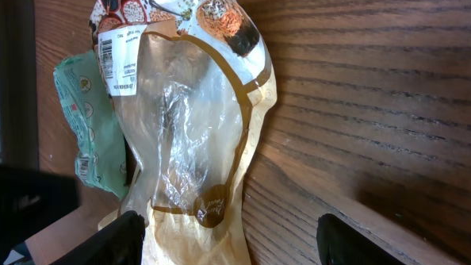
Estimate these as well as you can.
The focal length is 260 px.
> how much left or right till im lined up with the green packet at (100, 160)
A rough figure will do. Reply in plain English.
Taken left-right from the claw, the green packet at (100, 160) is located 11 centimetres left.
> What's the along-axis gap between the gripper tips and the green packet at (100, 160)? A rough figure will do. Reply in plain English.
Depth-wise, along the approach, the green packet at (100, 160) lies in front of the fingers by 10 centimetres.
